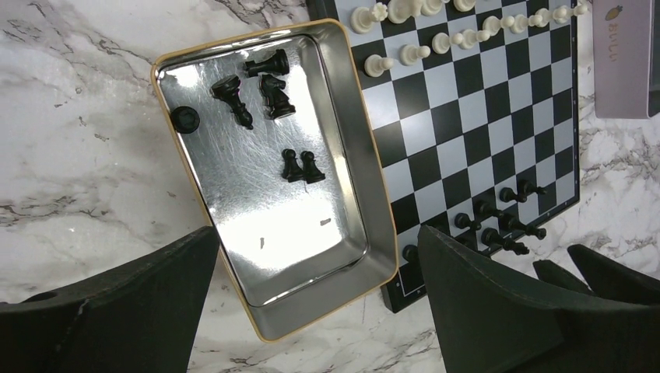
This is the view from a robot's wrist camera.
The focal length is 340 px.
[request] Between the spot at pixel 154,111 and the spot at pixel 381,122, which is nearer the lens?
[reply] The spot at pixel 154,111.
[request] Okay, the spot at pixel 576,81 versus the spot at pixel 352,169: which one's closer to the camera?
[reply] The spot at pixel 352,169.
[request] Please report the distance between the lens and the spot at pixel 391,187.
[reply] ~284 mm.
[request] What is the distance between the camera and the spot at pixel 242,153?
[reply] ~240 mm.
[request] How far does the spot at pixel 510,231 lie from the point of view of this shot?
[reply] ~361 mm.
